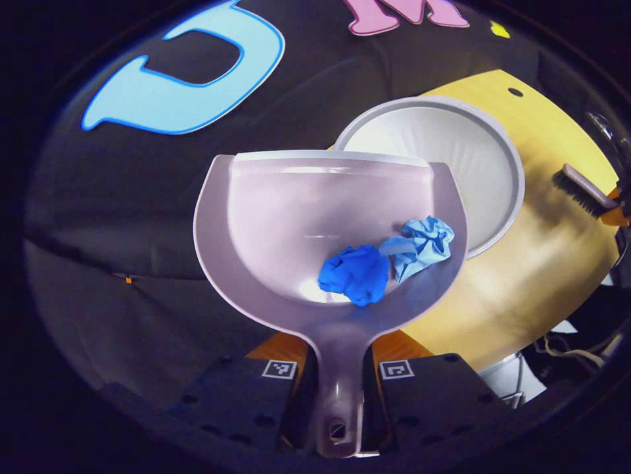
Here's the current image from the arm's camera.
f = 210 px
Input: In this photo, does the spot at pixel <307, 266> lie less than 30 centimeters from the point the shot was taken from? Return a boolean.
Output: true
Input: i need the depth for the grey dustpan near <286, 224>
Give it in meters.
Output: 0.147 meters
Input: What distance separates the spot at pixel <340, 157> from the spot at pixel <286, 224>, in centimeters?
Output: 6.7 centimeters
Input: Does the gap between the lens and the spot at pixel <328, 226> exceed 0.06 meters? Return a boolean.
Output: true
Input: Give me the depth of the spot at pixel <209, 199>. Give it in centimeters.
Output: 13.4 centimeters
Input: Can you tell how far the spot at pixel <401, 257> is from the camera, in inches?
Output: 5.2 inches
